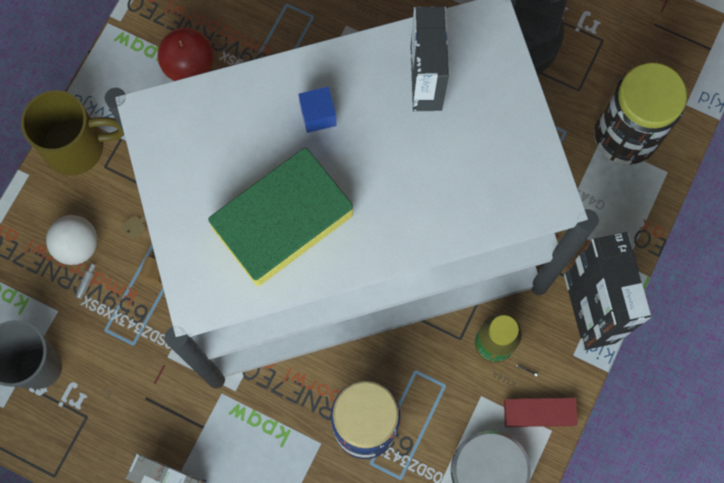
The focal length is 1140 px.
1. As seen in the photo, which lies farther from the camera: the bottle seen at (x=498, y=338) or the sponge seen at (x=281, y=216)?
The bottle
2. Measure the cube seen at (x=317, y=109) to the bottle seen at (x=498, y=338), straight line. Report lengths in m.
Roughly 0.34 m
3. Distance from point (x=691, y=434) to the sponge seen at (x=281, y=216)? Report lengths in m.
Roughly 1.31 m
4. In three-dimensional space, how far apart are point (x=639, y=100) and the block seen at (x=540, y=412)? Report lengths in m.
Roughly 0.36 m
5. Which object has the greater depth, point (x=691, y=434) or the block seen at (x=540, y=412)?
Point (x=691, y=434)
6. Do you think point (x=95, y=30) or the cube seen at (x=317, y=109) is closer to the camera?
The cube seen at (x=317, y=109)
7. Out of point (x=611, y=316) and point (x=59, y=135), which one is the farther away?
Point (x=59, y=135)
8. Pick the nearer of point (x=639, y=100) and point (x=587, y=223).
Point (x=587, y=223)
